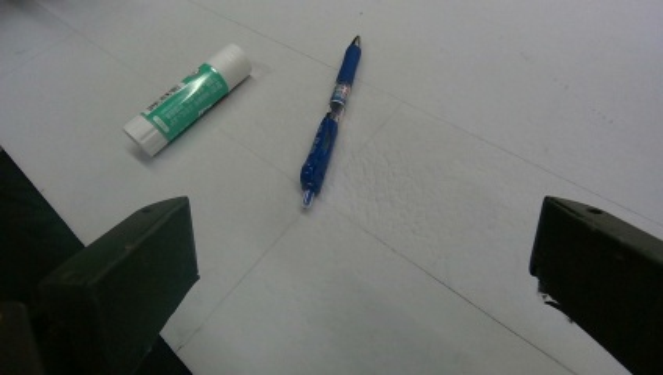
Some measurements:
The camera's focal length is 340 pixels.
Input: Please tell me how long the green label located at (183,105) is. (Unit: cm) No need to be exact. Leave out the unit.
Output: 5
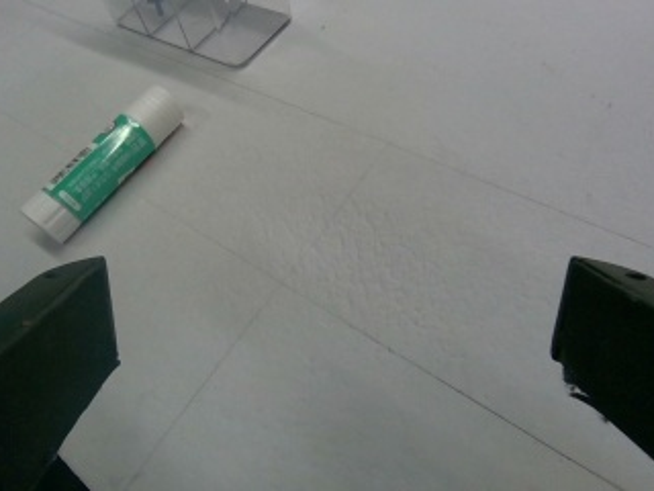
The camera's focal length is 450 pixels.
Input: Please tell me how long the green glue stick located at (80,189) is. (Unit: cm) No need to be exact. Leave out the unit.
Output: 9
